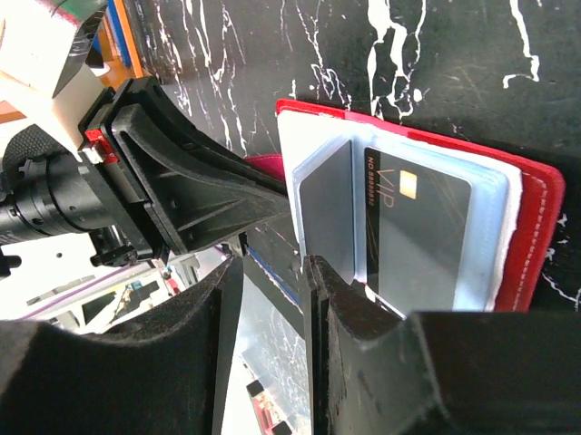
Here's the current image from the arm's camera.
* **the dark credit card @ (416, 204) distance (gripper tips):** 0.06m
